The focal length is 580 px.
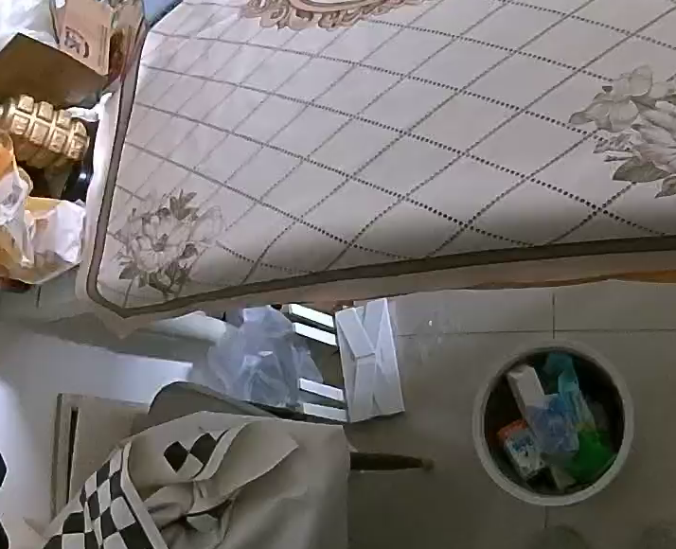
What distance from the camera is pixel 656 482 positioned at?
886 millimetres

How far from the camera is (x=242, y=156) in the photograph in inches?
23.87

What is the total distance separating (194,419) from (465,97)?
2.078 feet

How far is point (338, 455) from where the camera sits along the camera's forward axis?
31.01 inches

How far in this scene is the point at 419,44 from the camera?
53.3 cm

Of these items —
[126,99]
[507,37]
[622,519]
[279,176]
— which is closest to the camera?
[507,37]

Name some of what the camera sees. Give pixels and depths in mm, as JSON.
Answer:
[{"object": "chair", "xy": [193, 399], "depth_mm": 927}]

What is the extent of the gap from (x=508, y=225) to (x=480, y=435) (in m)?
0.498

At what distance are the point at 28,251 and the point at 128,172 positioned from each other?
159 millimetres

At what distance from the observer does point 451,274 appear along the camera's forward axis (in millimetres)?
504

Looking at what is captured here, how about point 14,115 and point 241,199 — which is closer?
point 241,199

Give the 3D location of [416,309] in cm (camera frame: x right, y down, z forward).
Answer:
(16.8, 7.5, 125.6)

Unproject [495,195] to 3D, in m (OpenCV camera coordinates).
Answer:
(0.120, -0.065, 0.442)

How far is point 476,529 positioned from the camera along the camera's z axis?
3.404 ft

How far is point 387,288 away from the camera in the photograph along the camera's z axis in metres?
0.540

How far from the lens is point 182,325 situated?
3.669 ft

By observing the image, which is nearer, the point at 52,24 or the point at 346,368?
the point at 52,24

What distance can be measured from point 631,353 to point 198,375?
2.895ft
